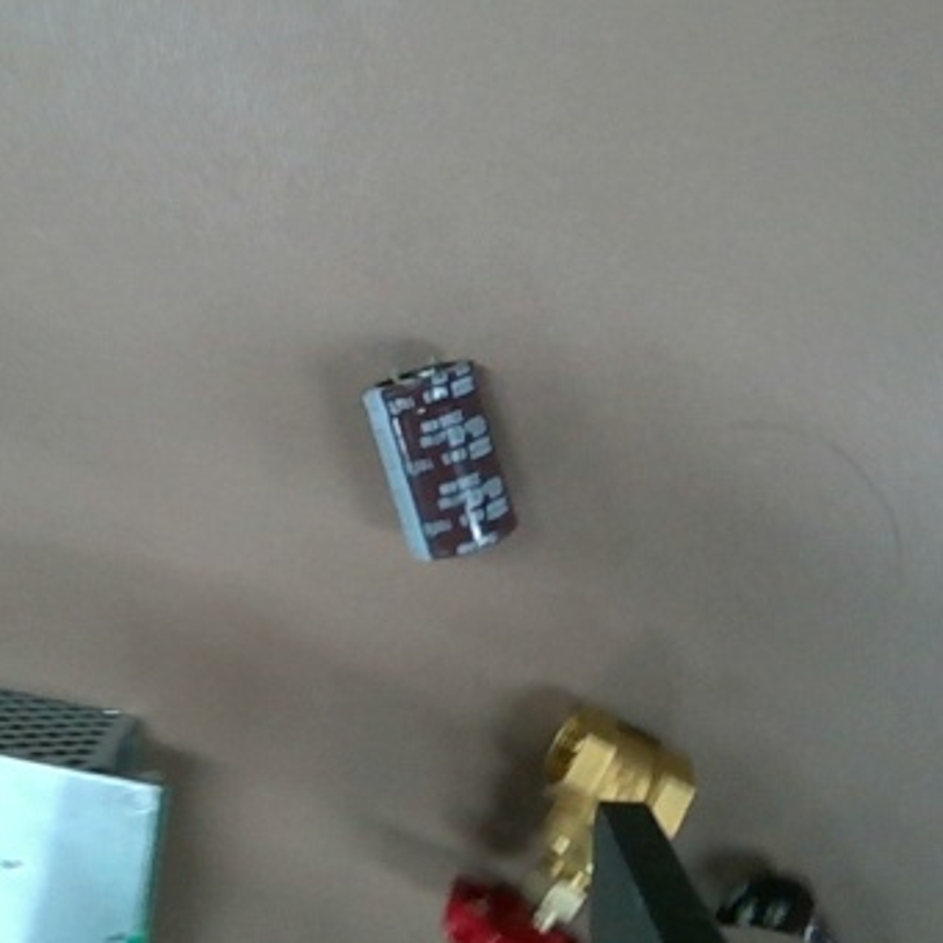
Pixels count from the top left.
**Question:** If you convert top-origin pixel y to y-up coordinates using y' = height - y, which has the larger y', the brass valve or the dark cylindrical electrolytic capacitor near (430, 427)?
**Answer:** The dark cylindrical electrolytic capacitor

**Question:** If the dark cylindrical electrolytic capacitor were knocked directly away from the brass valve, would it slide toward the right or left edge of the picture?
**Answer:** Left

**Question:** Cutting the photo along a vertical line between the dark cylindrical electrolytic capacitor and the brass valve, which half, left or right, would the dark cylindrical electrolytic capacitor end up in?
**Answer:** Left

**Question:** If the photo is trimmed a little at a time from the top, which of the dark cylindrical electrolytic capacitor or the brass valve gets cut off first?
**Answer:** The dark cylindrical electrolytic capacitor

